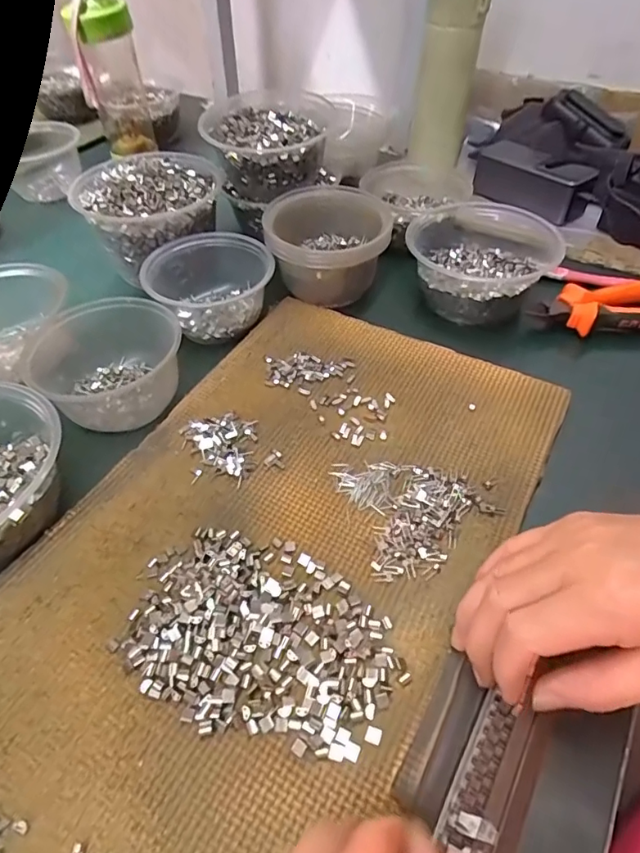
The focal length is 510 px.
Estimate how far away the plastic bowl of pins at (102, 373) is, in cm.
40.9
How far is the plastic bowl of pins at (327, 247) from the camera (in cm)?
48.5
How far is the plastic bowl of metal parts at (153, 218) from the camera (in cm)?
51.8
